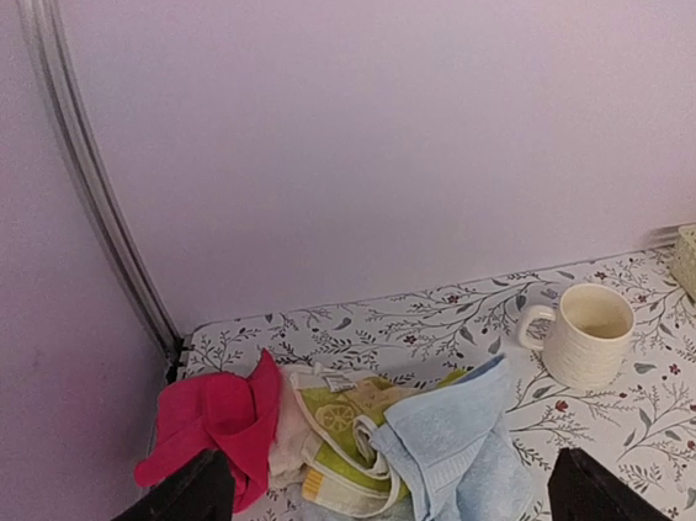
the blue towel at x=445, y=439 side relative to gripper (left/right) ... Right.
the blue towel offset from fingertips along pointing direction ... 6.7 inches.
